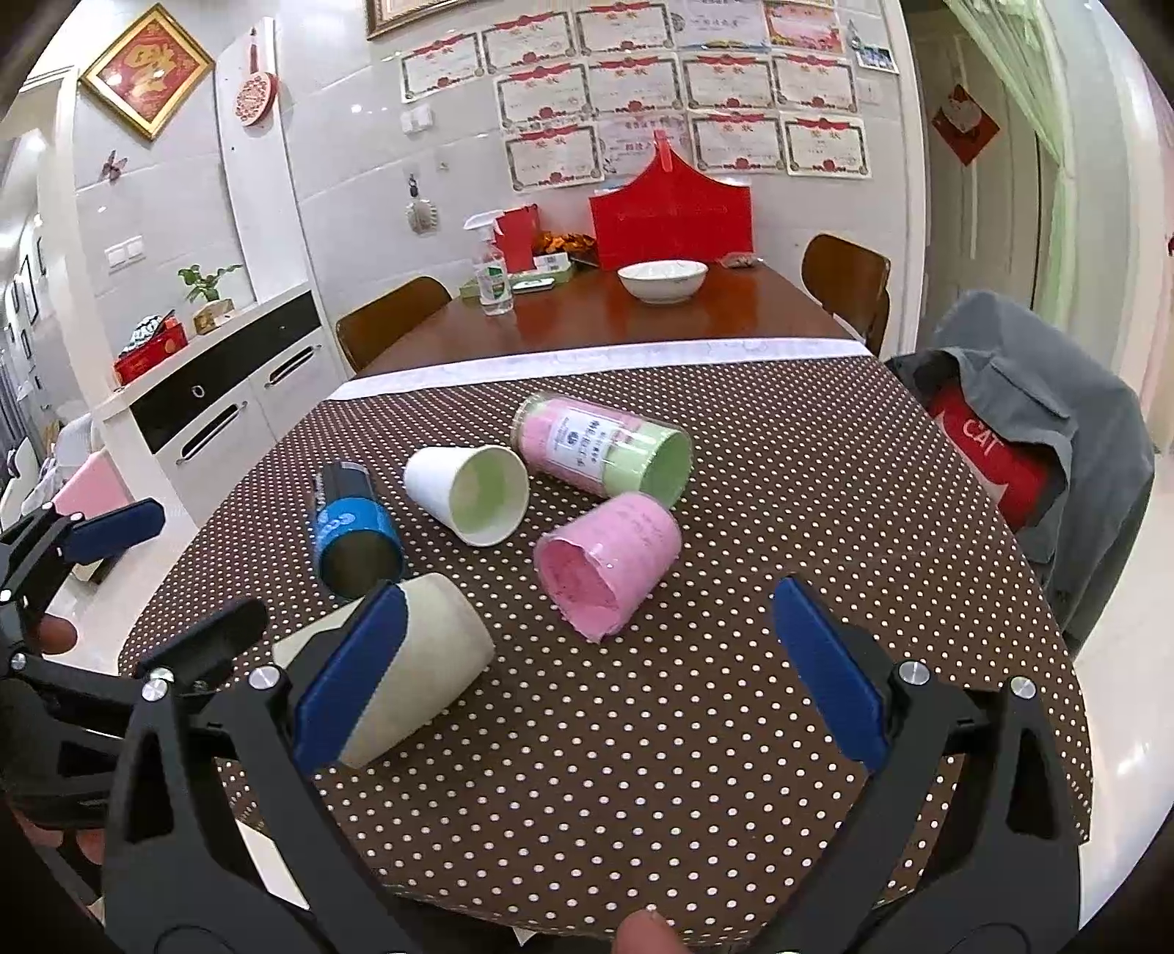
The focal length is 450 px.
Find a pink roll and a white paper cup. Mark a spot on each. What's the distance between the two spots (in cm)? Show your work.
Pink roll: pixel (605, 561), depth: about 23.3 cm
White paper cup: pixel (475, 488), depth: about 34.2 cm
Difference in the image plane: about 10.1 cm
Depth difference = 34.2 - 23.3 = 10.9 cm
Straight-line distance = sqrt(difference in the image plane^2 + depth difference^2) = sqrt(10.1^2 + 10.9^2) = 14.9 cm
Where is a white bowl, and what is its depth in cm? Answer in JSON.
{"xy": [674, 279], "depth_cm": 74.6}
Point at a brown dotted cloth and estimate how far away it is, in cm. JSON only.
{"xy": [666, 766], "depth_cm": 18.0}
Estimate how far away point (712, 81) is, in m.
0.94
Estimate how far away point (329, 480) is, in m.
0.32
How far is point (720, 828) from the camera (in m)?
0.15
